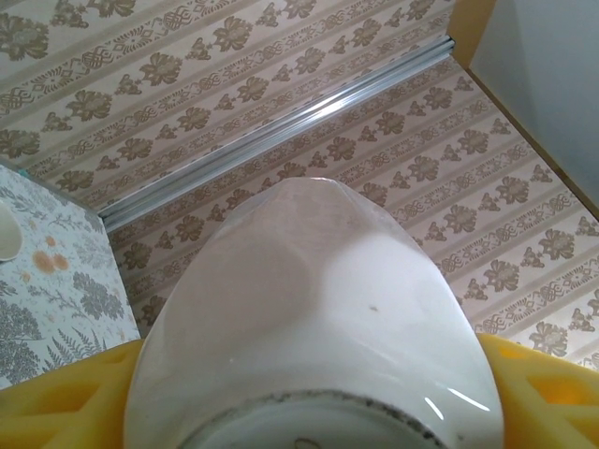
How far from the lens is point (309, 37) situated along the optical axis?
714 mm

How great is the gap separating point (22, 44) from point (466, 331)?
63.8cm

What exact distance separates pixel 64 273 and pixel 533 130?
2432 millimetres

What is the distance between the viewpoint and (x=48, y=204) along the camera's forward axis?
63.8 cm

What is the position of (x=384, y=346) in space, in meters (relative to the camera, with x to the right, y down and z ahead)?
(0.013, 0.019, 0.058)

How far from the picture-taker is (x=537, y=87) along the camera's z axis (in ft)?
6.40

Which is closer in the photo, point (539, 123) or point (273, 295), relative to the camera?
point (273, 295)

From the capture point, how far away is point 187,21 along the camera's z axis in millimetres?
568

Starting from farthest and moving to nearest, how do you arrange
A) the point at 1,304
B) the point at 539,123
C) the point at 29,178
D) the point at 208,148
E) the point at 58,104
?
the point at 539,123 → the point at 208,148 → the point at 29,178 → the point at 58,104 → the point at 1,304

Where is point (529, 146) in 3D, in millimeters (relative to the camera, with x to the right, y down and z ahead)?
(514, -179, 819)

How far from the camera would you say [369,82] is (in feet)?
2.92

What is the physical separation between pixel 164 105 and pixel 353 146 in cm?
42.8

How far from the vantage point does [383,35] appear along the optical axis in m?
0.81

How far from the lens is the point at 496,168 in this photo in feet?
2.66

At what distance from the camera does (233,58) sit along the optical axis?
66.9 centimetres

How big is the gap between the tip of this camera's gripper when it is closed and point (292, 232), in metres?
0.04

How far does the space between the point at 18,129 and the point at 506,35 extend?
7.476 ft

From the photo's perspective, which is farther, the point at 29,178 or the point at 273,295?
the point at 29,178

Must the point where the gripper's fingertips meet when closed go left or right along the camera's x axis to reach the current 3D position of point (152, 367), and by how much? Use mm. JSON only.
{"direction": "left", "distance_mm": 28}

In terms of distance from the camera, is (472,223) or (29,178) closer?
(29,178)

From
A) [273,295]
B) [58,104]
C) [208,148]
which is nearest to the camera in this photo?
[273,295]

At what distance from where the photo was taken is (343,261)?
0.07 metres

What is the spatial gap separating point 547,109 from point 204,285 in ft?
7.88

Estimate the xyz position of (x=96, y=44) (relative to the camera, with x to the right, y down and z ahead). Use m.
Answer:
(-0.303, -0.266, 0.530)

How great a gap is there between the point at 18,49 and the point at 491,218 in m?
0.87

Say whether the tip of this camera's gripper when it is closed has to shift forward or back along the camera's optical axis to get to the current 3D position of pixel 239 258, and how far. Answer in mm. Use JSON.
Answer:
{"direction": "back", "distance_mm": 19}

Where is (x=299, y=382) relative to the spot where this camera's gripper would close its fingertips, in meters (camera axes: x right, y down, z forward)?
(-0.002, -0.011, -0.041)
